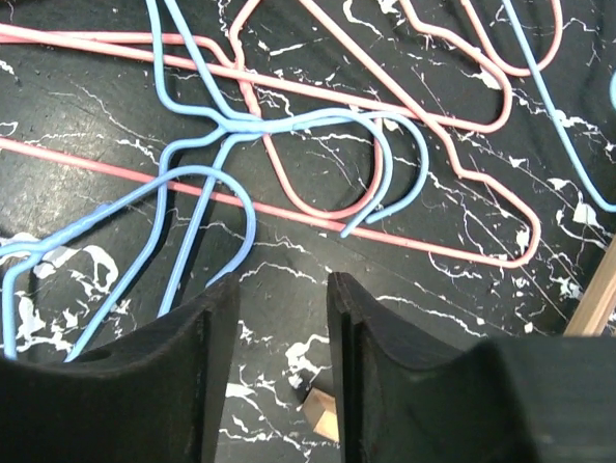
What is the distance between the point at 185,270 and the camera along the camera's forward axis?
0.20 m

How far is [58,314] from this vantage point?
0.19 meters

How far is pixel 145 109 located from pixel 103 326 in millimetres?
104

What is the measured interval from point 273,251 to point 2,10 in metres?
0.16

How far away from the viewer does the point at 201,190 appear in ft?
0.64

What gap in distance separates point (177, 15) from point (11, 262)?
0.431 ft

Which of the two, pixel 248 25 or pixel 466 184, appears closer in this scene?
pixel 248 25

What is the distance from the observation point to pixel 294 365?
0.710 ft

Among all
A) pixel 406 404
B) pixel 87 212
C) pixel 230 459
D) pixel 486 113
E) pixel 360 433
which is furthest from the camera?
pixel 486 113

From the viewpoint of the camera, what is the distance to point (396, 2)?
21.5 centimetres

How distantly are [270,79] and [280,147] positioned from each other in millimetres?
33

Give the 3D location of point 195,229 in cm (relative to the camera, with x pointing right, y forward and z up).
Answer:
(-5.1, 18.6, 0.1)

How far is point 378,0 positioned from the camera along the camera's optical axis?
212 millimetres

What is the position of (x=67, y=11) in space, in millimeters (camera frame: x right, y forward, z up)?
(-106, 177, 96)

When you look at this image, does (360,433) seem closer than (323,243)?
Yes

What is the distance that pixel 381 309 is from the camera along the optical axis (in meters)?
0.10

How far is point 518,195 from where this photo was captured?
24.3 centimetres

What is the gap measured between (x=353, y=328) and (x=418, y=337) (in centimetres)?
2.0

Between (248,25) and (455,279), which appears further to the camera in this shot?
(455,279)

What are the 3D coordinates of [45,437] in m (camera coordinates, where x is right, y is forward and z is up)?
(-0.027, 0.041, -0.021)

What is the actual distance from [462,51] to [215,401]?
217 mm

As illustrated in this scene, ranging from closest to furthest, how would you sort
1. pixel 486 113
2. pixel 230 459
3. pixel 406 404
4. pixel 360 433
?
pixel 406 404
pixel 360 433
pixel 230 459
pixel 486 113

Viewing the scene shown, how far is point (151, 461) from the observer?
0.222 ft
